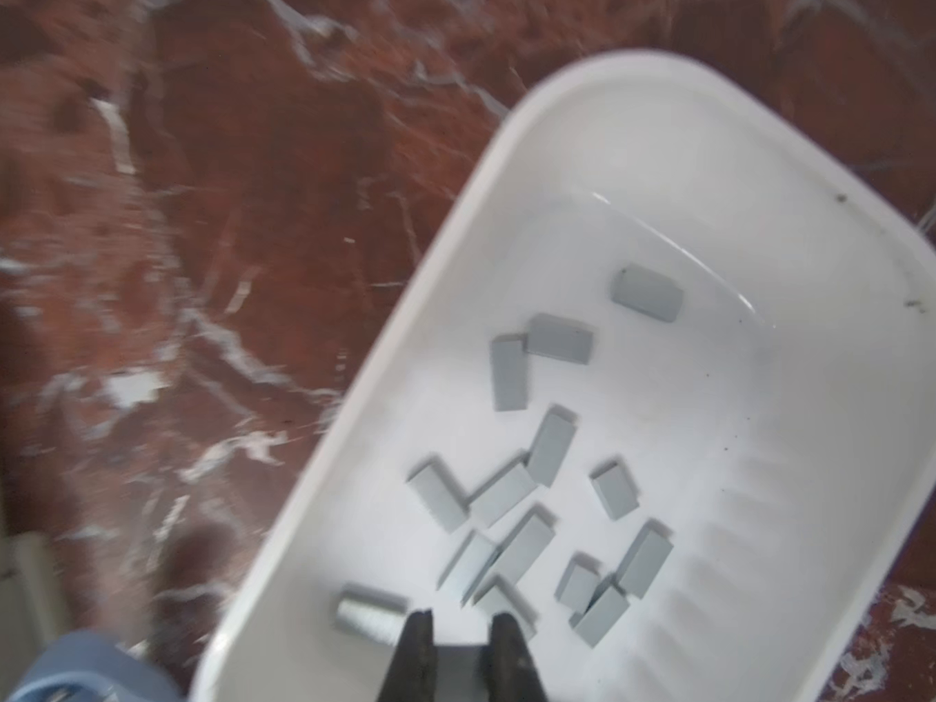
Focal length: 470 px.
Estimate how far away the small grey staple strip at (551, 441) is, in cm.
18.1
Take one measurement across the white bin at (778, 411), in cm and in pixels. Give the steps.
Physical size ≈ 16.4 cm
Edges: (361, 371), (847, 640)
Size in pixels = √((847 - 361)² + (640 - 371)²) = 555 px
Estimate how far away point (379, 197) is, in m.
0.190
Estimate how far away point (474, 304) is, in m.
0.190
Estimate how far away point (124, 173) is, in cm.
18.1
